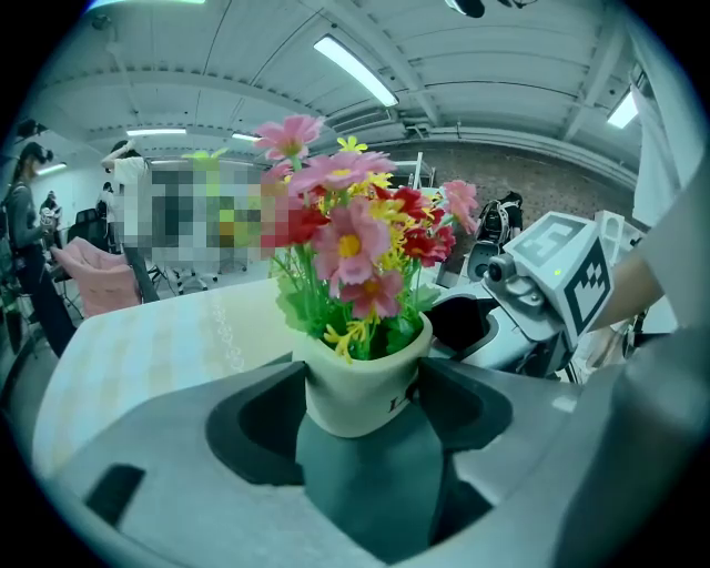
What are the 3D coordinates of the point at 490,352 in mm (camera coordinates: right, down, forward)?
(95, 52, 98)

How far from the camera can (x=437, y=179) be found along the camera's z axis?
2.501 m

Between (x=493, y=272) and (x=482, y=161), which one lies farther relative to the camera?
(x=482, y=161)

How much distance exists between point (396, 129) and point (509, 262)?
3.411 m

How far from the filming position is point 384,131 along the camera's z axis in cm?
242.2

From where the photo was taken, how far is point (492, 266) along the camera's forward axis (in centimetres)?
14.2

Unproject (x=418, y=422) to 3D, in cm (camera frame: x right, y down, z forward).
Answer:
(5.4, 13.0, 12.2)

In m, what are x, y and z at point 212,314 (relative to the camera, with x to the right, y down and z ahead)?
(-0.233, 0.054, 0.213)

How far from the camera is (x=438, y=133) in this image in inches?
79.29

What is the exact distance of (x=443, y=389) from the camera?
8.7 cm

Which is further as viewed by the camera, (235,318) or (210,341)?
(235,318)

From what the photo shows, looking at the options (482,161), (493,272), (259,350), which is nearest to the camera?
(493,272)

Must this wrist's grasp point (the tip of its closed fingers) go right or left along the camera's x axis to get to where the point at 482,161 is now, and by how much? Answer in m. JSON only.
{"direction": "right", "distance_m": 1.930}

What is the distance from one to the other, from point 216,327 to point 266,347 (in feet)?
0.295

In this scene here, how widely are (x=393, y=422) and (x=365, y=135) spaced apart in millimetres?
3943

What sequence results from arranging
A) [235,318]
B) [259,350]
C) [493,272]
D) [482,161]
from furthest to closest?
[482,161] > [235,318] > [259,350] > [493,272]

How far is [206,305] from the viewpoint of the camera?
0.749 feet

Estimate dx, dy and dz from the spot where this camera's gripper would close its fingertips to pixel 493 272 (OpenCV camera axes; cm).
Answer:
(12.5, -6.2, 3.2)

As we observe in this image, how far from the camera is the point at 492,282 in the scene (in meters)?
0.146

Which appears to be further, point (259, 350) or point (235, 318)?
point (235, 318)

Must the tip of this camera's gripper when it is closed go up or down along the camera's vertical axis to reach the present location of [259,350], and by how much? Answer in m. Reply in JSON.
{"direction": "down", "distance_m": 0.031}

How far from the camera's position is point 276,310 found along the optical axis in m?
0.262

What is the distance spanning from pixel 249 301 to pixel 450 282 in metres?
3.038

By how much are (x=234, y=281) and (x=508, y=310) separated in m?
2.590

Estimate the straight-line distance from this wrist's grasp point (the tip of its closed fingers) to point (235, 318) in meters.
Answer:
0.226

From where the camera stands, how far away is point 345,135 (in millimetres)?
2821

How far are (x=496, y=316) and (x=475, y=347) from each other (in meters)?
0.039
